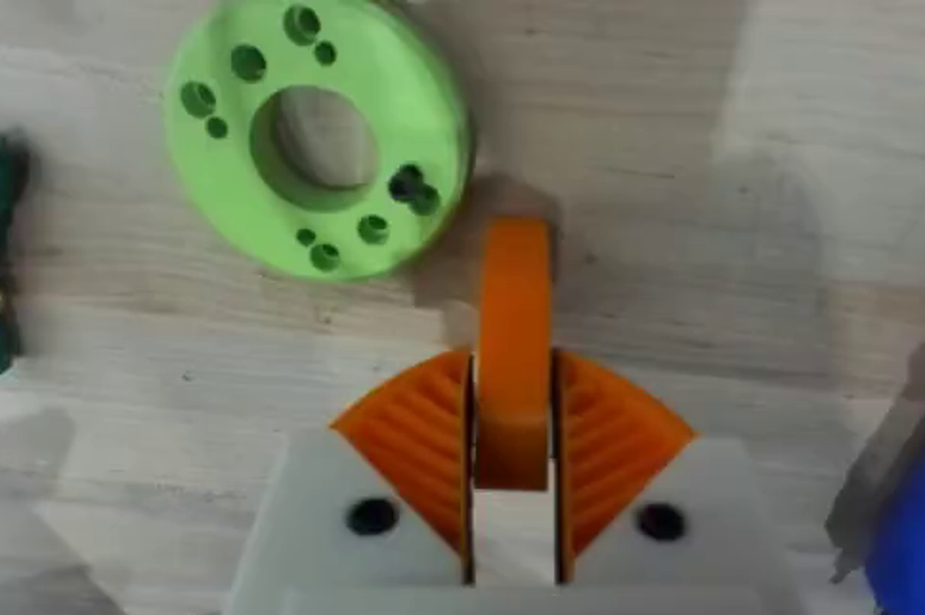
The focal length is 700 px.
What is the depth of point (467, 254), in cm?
24.3
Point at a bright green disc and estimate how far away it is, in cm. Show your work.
Pixel: (268, 46)
Edge pixels: (169, 140), (469, 140)
Apparent size = 469 - 169 = 300 px
Real size ≈ 8.8 cm
Distance = focal length · real size / apparent size = 700 · 8.8 / 300 = 20.5 cm
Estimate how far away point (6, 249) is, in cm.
25.0
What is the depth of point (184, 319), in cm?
26.3
